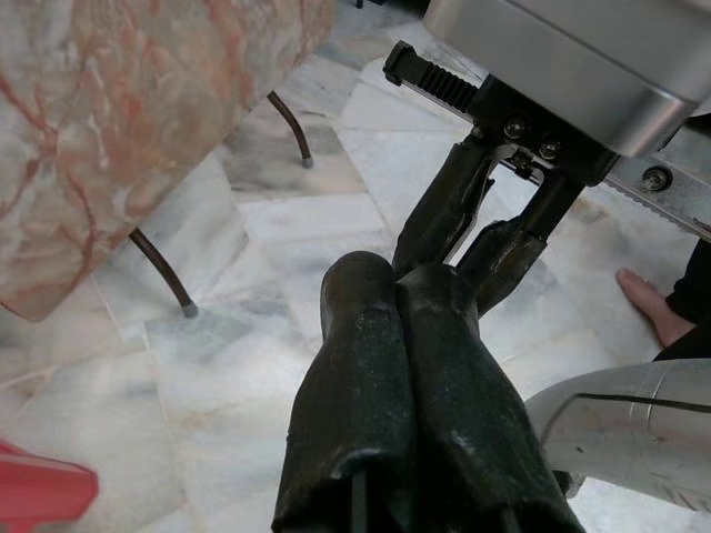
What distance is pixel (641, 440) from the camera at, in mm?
293 mm

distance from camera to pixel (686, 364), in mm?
296 mm

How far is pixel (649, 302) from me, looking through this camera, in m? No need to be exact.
1.05 m

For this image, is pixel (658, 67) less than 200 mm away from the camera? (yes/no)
yes

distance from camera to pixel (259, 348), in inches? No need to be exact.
35 in

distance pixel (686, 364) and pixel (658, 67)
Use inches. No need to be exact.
11 in

